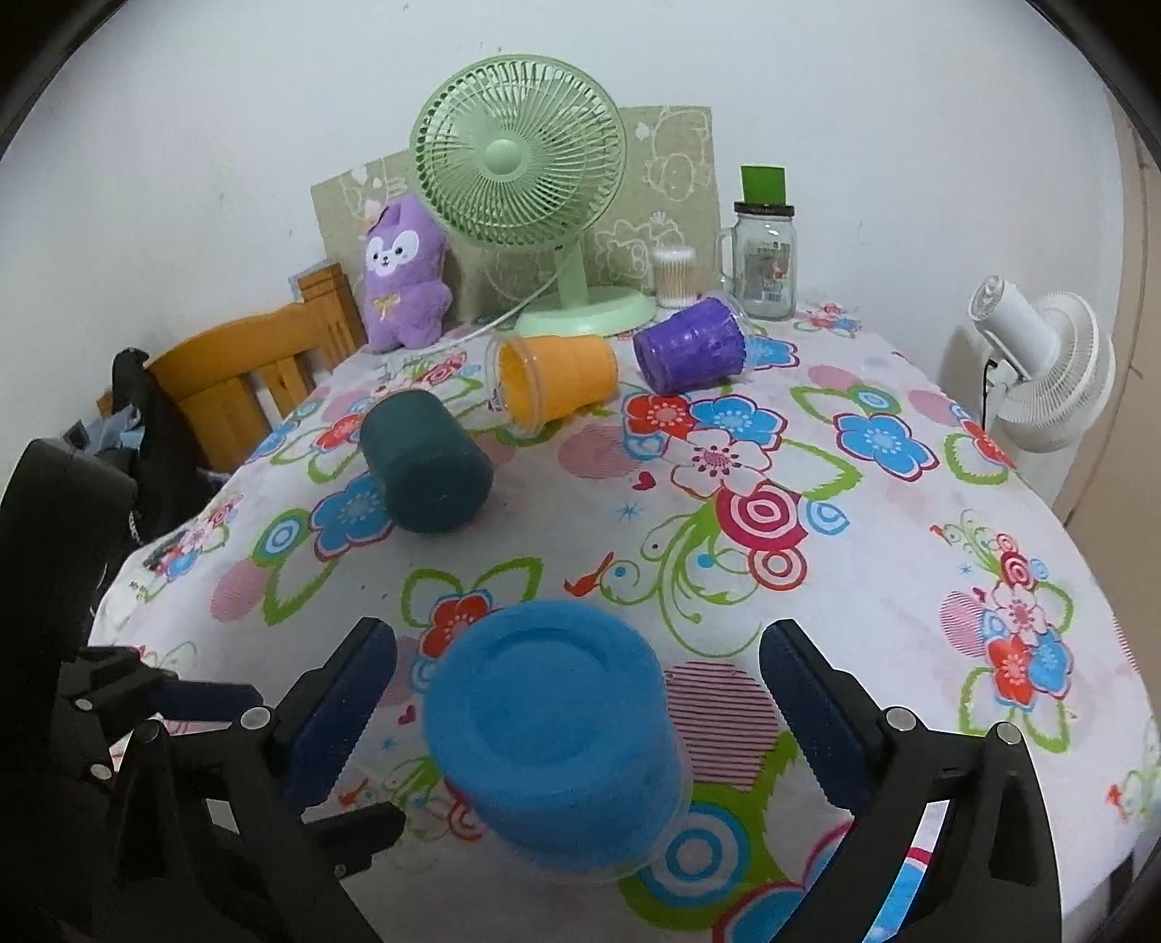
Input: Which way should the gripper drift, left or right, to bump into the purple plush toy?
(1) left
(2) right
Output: (1)
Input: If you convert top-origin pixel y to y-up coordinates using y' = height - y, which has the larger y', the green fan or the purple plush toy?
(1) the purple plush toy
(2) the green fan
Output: (2)
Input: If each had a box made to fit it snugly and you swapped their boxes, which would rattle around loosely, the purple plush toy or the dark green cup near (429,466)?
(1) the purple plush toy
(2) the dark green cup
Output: (2)
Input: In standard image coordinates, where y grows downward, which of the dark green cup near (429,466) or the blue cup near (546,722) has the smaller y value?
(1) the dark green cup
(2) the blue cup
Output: (1)
